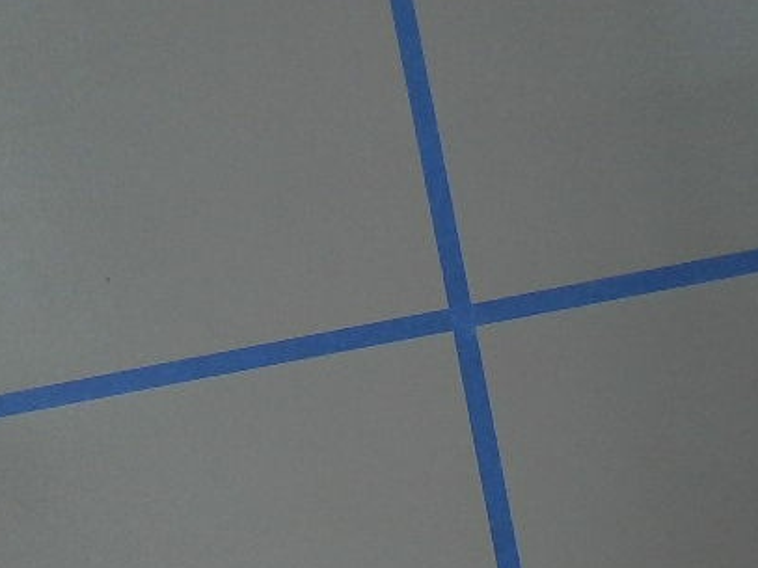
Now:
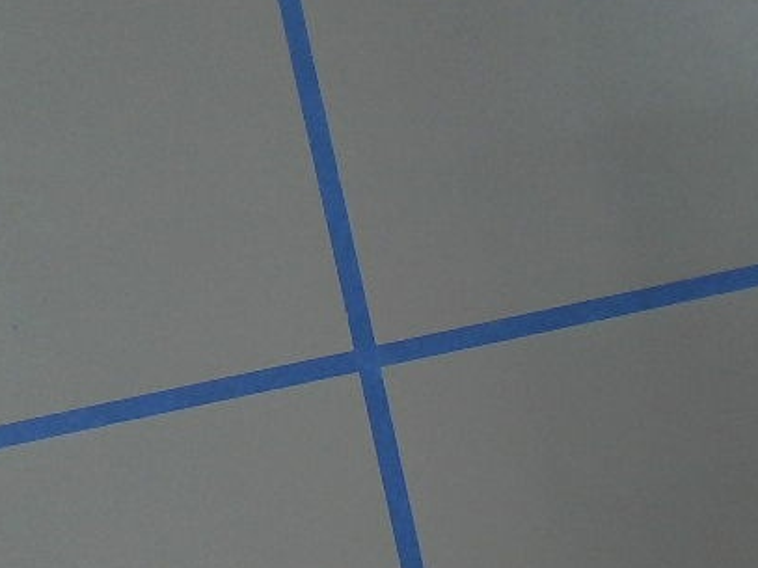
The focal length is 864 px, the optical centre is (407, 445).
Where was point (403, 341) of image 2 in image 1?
[499, 300]
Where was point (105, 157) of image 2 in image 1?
[200, 106]
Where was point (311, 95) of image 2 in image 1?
[412, 43]
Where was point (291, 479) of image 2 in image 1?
[381, 439]
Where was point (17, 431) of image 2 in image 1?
[108, 383]
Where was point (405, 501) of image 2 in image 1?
[496, 465]
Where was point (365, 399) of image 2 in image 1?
[459, 359]
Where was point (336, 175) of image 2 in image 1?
[434, 127]
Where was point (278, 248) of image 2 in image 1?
[373, 201]
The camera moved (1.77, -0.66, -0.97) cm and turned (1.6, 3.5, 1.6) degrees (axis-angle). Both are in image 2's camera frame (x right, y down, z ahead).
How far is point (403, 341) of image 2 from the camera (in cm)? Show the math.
Same point in image 1: (499, 300)
Lens distortion: small
Corrected for the turn = (499, 300) rotated by (-1.6, -3.5, -1.6) degrees = (442, 324)
Parallax in x = 442 - 403 = 39 px
Pixels from centre = 442 - 407 = 35 px
Depth = (focal length * move right - pixels from centre * move ahead) / parallax = (864 * 1.77 - 35 * (-0.97)) / 39 = (1529.28 - (-33.95)) / 39 = 1563.23 / 39 = 40.1 cm
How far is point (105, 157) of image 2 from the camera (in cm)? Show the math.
Same point in image 1: (200, 106)
Lens distortion: small
Corrected for the turn = (200, 106) rotated by (-1.6, -3.5, -1.6) degrees = (137, 135)
Parallax in x = 137 - 105 = 32 px
Pixels from centre = 137 - 407 = -270 px
Depth = (focal length * move right - pixels from centre * move ahead) / parallax = (864 * 1.77 - (-270) * (-0.97)) / 32 = (1529.28 - 261.9) / 32 = 1267.38 / 32 = 39.6 cm
